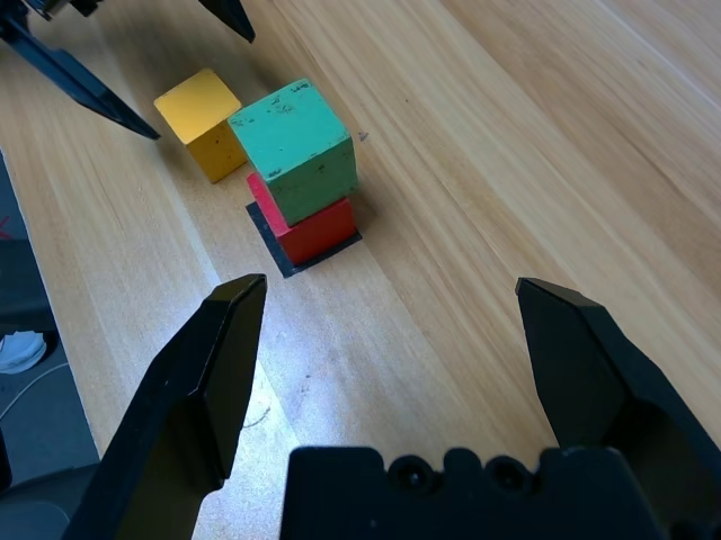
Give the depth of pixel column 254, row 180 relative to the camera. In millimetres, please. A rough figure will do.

226

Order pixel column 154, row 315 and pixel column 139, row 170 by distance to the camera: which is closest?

pixel column 154, row 315

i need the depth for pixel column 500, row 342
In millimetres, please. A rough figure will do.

222

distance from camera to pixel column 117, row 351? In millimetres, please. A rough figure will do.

236

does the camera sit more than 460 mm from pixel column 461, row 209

No

